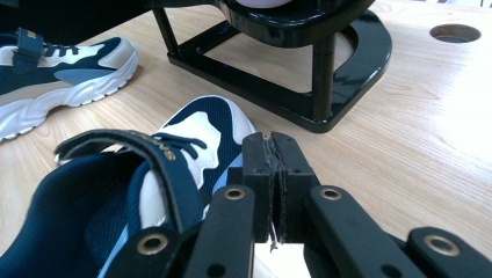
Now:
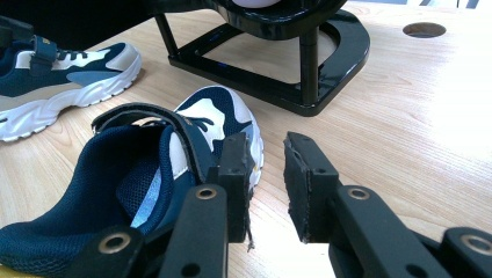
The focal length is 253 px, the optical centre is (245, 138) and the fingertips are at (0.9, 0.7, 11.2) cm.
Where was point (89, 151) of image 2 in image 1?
[48, 187]
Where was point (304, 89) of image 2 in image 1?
[315, 102]
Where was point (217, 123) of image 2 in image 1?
[211, 146]
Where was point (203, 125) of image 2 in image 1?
[193, 150]
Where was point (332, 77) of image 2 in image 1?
[347, 86]
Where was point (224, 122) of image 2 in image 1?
[219, 144]
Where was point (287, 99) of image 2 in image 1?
[295, 111]
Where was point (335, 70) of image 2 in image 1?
[352, 78]
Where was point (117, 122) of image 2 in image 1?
[84, 150]
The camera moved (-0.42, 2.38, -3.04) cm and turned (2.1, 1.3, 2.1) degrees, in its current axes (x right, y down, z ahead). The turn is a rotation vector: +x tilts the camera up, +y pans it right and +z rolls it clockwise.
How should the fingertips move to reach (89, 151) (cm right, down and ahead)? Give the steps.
Match in image 1: (48, 187)
Lens distortion: small
Without the rotation = (48, 187) rotated by (-2.1, -1.3, -2.1) degrees = (39, 205)
Disparity in y = 205 - 151 = 54 px
Pixels from centre = 205 - 138 = 67 px
Depth = (focal length * move down - pixels from centre * move ahead) / disparity = (253 * 2.38 - 67 * (-3.04)) / 54 = (602.14 - (-203.68)) / 54 = 805.82 / 54 = 14.9 cm
Right of the camera = (x - centre x) * depth / focal length = (89 - 245) * 14.9 / 253 = -9.2 cm
Down from the camera = (y - centre y) * depth / focal length = (151 - 138) * 14.9 / 253 = 0.8 cm
Offset = (right, down, depth) - fingertips = (-9.2, 0.8, 14.9) - (0.9, 0.7, 11.2) = (-10.1, 0.1, 3.7) cm
Between the fingers? no
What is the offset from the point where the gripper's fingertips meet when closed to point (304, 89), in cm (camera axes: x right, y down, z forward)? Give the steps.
Match in image 1: (315, 102)
Lens distortion: small
Without the rotation = (315, 102) rotated by (-2.1, -1.3, -2.1) degrees = (307, 109)
Disparity in y = 109 - 89 = 20 px
Pixels from centre = 109 - 138 = -29 px
Depth = (focal length * move down - pixels from centre * move ahead) / disparity = (253 * 2.38 - (-29) * (-3.04)) / 20 = (602.14 - 88.16) / 20 = 513.98 / 20 = 25.7 cm
Right of the camera = (x - centre x) * depth / focal length = (304 - 245) * 25.7 / 253 = 6.0 cm
Down from the camera = (y - centre y) * depth / focal length = (89 - 138) * 25.7 / 253 = -5.0 cm
Offset = (right, down, depth) - fingertips = (6.0, -5.0, 25.7) - (0.9, 0.7, 11.2) = (5.1, -5.7, 14.5) cm
Between the fingers? no
